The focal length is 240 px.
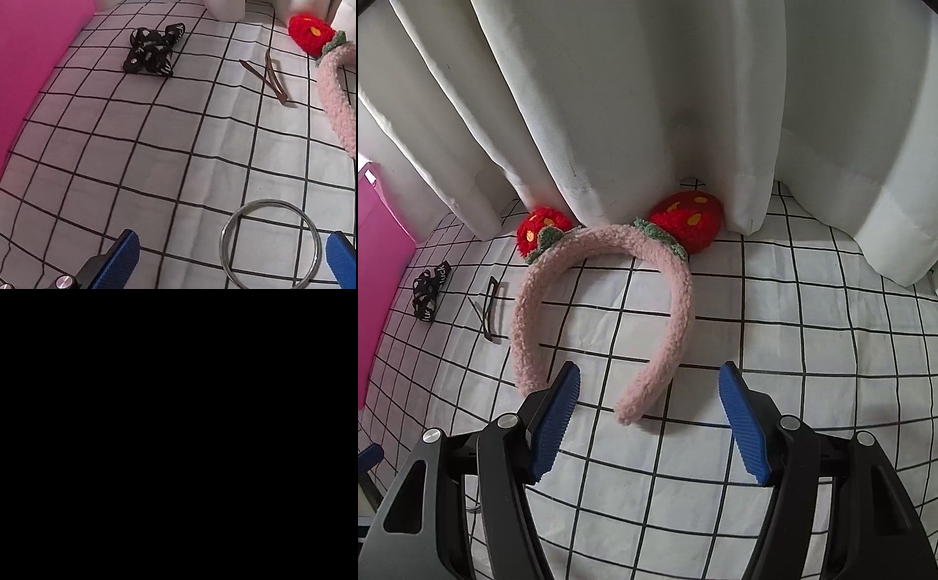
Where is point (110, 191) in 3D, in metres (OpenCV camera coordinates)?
(-0.053, 0.035, 0.182)

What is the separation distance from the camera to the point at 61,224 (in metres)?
0.173

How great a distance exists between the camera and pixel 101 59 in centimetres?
26.6

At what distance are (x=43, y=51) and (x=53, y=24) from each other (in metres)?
0.034

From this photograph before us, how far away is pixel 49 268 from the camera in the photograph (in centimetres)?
15.5

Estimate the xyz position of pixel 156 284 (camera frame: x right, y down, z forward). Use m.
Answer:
(-0.019, 0.092, 0.144)

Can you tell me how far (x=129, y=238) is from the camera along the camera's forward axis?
0.102 meters

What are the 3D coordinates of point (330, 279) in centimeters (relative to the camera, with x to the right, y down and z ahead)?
(10.4, 9.6, 12.9)

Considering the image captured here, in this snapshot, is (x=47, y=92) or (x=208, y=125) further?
(x=47, y=92)

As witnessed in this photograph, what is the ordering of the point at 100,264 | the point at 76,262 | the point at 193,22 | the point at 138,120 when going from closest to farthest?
the point at 100,264 < the point at 76,262 < the point at 138,120 < the point at 193,22

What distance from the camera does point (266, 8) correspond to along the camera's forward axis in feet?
0.990

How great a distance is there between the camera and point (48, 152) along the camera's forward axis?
0.209 metres

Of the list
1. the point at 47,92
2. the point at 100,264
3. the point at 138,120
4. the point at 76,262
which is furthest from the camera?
the point at 47,92

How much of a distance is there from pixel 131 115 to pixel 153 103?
22 millimetres

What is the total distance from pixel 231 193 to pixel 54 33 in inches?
10.56

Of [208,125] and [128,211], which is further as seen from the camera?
[208,125]

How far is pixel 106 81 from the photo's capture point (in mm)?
244

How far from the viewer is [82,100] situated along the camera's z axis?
23.5 cm

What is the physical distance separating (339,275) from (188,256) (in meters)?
0.100

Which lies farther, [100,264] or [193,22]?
[193,22]

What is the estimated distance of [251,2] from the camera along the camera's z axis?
313 mm

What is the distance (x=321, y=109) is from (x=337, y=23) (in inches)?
5.03

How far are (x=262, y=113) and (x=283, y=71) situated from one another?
6.6cm
